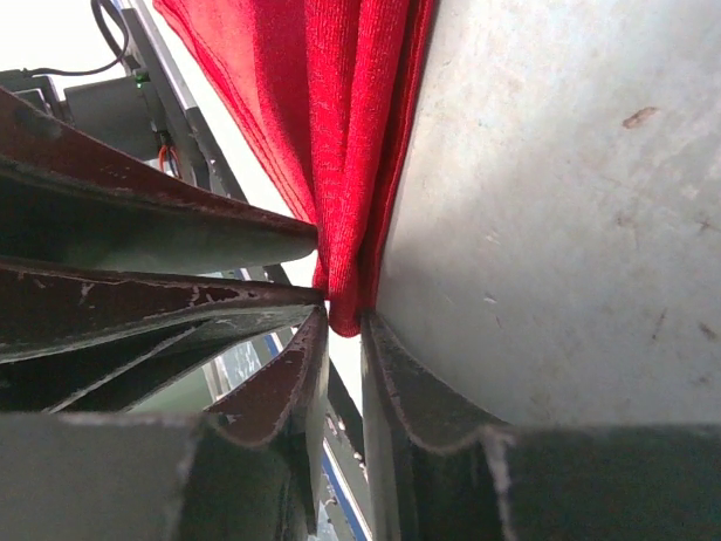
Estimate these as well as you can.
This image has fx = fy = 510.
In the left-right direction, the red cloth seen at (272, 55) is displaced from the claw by 2 centimeters to the left.
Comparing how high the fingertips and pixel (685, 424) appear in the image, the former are higher.
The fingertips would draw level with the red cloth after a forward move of 4 centimeters.
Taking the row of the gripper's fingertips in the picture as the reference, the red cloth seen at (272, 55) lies above it.
